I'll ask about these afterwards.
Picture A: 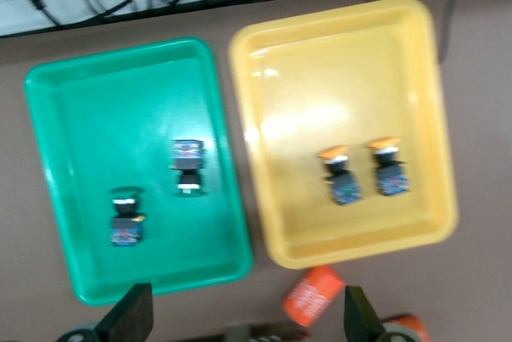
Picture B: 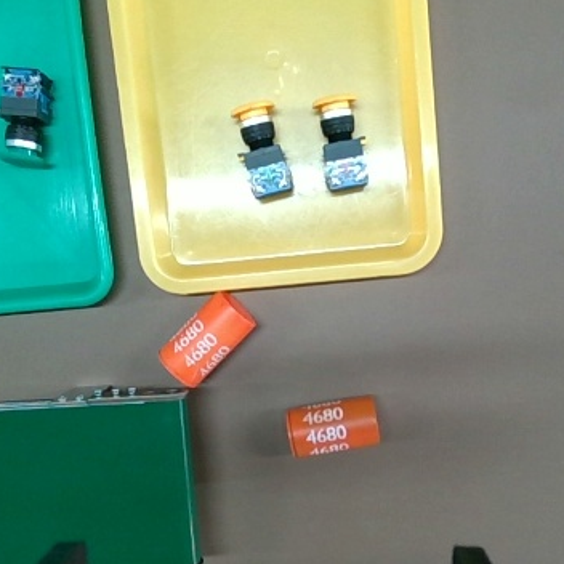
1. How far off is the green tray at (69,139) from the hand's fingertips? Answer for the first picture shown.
42.3 centimeters
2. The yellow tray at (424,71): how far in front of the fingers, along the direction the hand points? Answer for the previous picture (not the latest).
29.7 centimeters
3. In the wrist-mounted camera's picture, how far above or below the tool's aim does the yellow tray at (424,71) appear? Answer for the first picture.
Up: 16.5 centimeters
